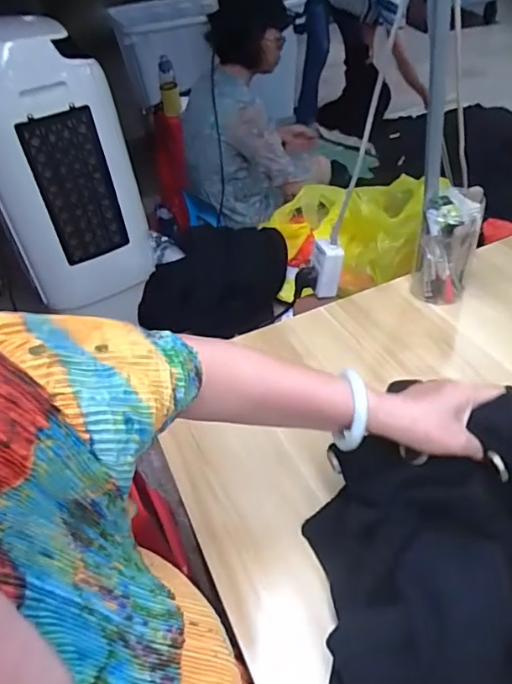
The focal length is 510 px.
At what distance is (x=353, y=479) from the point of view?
0.476 m

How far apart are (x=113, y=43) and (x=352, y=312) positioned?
230.2cm

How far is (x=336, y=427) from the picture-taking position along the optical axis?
45.5 centimetres

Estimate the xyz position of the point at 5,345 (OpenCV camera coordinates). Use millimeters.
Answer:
(-119, 2, 243)

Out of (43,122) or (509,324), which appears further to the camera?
(43,122)

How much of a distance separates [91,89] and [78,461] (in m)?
1.190

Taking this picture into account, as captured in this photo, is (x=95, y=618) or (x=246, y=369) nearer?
(x=95, y=618)

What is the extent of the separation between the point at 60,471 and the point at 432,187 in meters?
0.658

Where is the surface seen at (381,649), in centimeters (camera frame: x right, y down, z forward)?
(9.0, 22.0, 36.8)

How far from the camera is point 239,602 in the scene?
493 millimetres

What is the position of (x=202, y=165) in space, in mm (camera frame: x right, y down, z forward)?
(-177, -586, 1699)

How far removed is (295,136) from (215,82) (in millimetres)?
559

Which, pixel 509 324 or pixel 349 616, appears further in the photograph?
pixel 509 324

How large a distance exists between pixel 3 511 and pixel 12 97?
1219mm

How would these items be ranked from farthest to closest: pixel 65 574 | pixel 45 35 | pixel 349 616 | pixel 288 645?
pixel 45 35
pixel 288 645
pixel 349 616
pixel 65 574

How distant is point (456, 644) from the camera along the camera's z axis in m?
0.357

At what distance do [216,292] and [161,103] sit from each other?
1.420 meters

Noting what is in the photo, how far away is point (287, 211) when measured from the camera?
45.73 inches

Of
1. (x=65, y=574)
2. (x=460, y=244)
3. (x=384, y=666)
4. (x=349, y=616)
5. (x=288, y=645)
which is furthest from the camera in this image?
(x=460, y=244)

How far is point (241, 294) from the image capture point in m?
1.083

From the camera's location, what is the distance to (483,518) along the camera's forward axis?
0.431 meters

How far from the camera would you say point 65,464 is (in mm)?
239

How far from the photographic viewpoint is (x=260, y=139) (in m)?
1.526
